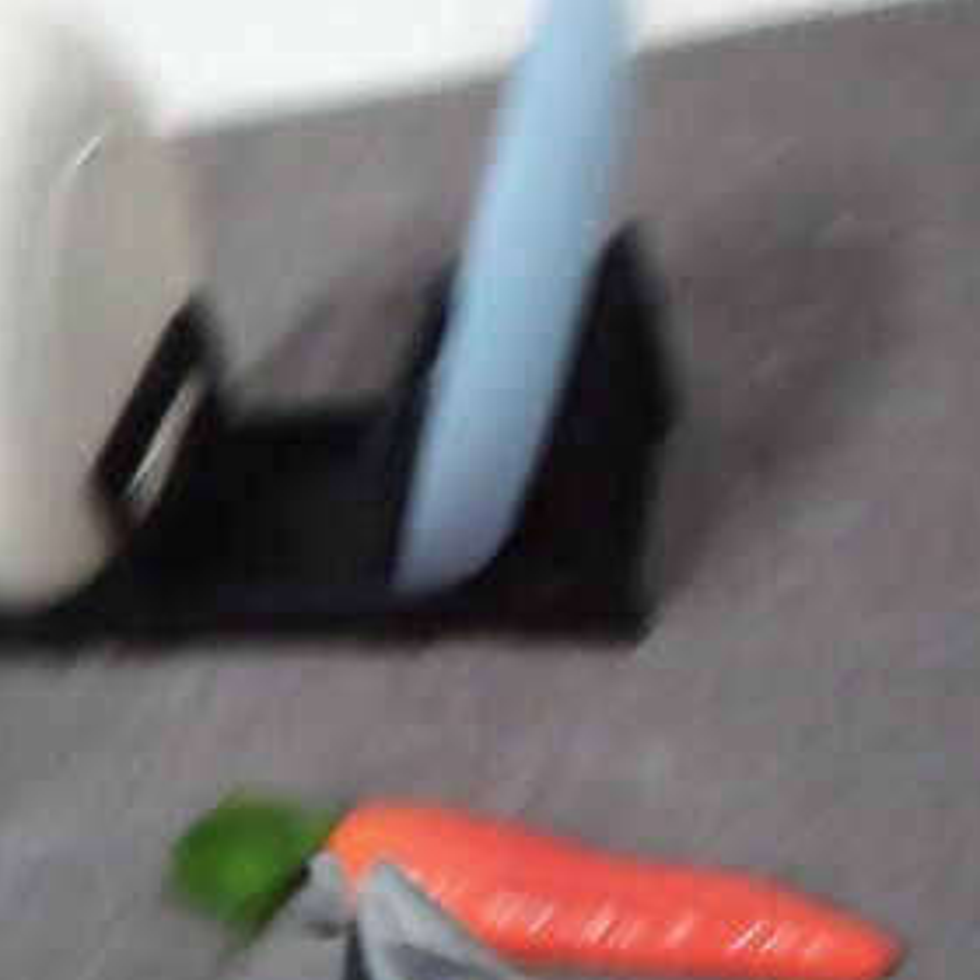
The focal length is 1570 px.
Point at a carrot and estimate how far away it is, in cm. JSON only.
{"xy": [610, 901], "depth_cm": 38.4}
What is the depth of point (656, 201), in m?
0.65
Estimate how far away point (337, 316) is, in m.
0.66
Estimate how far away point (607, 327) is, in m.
0.46
